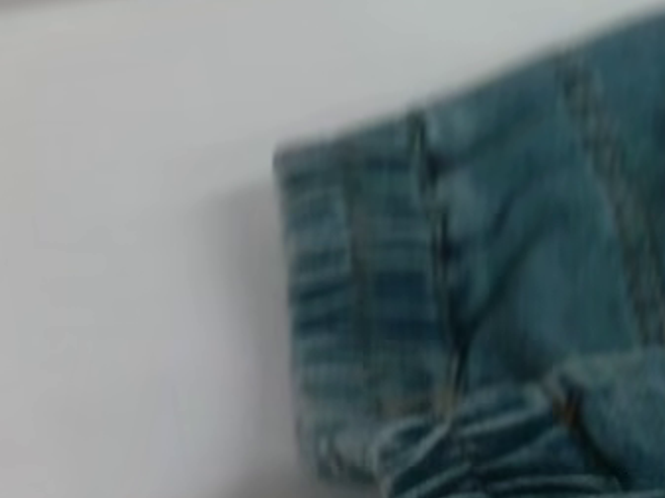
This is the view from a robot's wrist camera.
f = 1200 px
the table at 34,303 depth from viewpoint: 38.7 cm
depth margin the spot at 245,149 over the shorts at 369,303: 5.9 cm
the spot at 54,2 depth value: 44.9 cm
est. distance the spot at 36,497 to the shorts at 369,303: 10.9 cm
range to the spot at 486,129: 37.7 cm
